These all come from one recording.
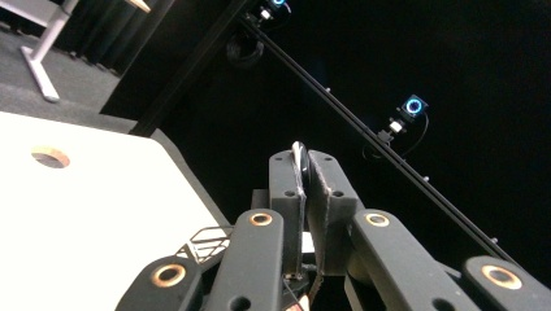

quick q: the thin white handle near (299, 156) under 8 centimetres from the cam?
no
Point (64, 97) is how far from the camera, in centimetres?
164.8 centimetres
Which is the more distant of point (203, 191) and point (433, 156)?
point (203, 191)
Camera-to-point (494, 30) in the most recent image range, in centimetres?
104.4 centimetres
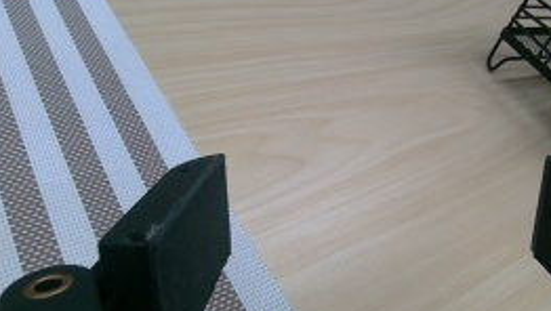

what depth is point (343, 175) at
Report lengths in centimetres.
21.4 centimetres
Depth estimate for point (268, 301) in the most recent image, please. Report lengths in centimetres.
16.3 centimetres
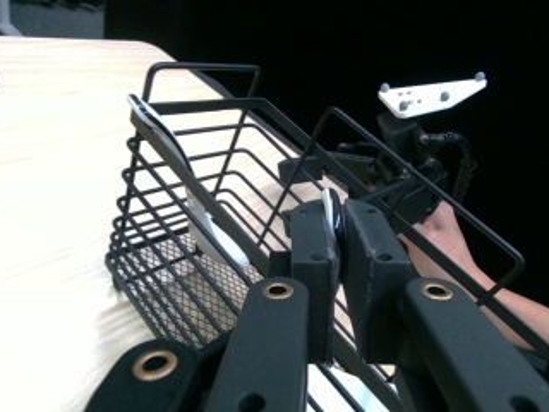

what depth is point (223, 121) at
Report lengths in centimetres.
44.9 centimetres
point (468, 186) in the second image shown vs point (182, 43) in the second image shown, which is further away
point (182, 43) in the second image shown
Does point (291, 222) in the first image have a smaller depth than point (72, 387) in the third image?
yes
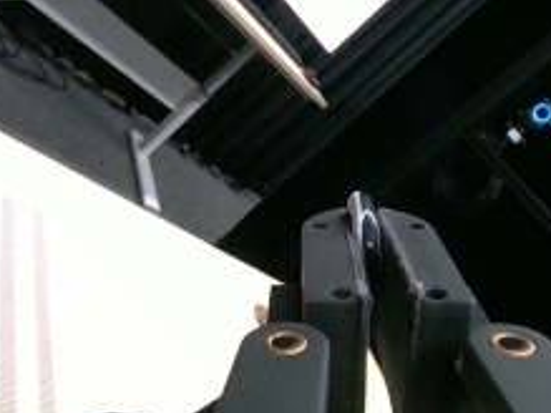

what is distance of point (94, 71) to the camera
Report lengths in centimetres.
237.1 centimetres
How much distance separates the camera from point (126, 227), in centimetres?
49.0 centimetres
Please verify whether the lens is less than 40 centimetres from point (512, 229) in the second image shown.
yes
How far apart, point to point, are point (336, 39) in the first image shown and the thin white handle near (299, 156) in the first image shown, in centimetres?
136.6 centimetres
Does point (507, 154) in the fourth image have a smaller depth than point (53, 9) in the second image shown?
no
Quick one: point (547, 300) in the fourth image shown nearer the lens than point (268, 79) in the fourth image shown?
yes
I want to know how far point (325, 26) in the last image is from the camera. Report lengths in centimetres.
212.7 centimetres
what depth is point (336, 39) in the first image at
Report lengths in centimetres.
132.5 centimetres
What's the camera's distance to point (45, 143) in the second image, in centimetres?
19.6 centimetres
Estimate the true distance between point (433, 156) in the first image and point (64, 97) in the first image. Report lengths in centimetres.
197.3 centimetres
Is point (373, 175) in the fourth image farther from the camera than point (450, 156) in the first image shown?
yes
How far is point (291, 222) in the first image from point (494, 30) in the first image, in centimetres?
135.2 centimetres
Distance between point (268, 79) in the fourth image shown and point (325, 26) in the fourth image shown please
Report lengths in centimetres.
50.3 centimetres
